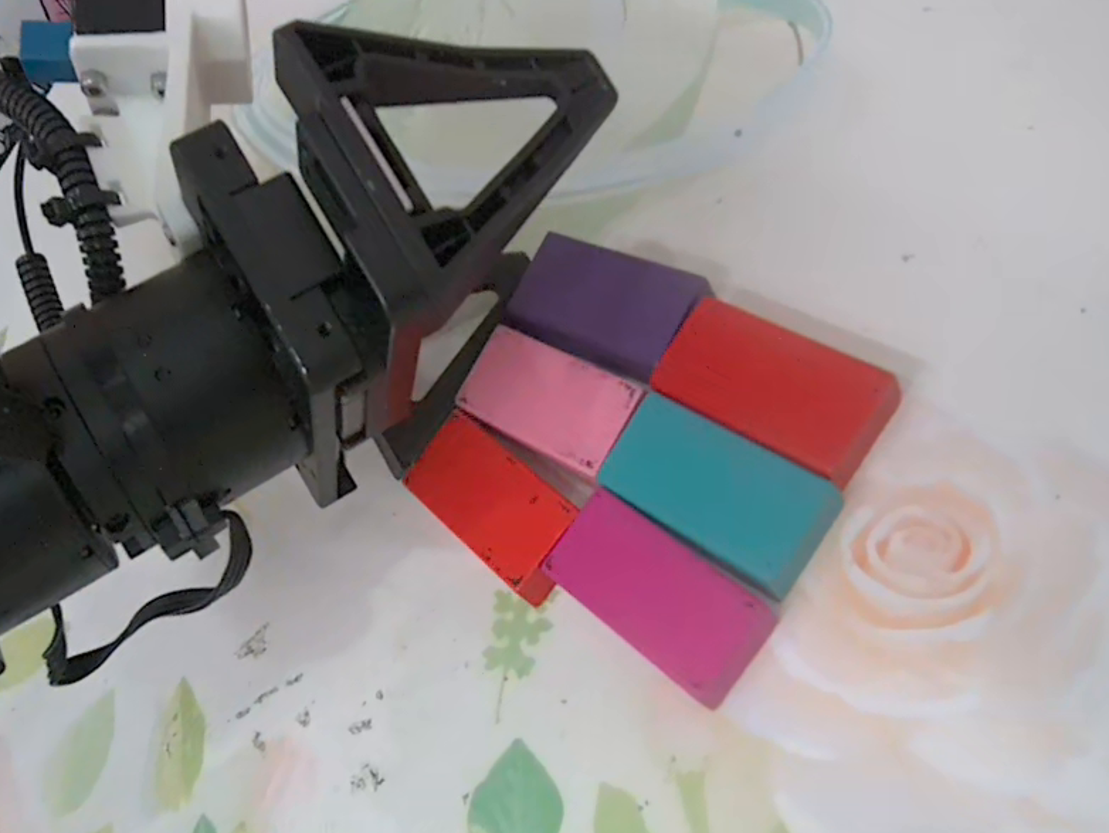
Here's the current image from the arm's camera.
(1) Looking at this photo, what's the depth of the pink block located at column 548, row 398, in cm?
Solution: 29.3 centimetres
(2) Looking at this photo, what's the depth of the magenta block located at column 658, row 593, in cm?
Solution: 25.8 centimetres
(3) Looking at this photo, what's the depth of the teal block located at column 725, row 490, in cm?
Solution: 25.6 centimetres
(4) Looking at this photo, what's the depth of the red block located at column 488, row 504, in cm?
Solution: 29.5 centimetres
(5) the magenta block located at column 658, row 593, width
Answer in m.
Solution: 0.030 metres
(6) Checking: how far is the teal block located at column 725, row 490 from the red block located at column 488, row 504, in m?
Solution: 0.074 metres
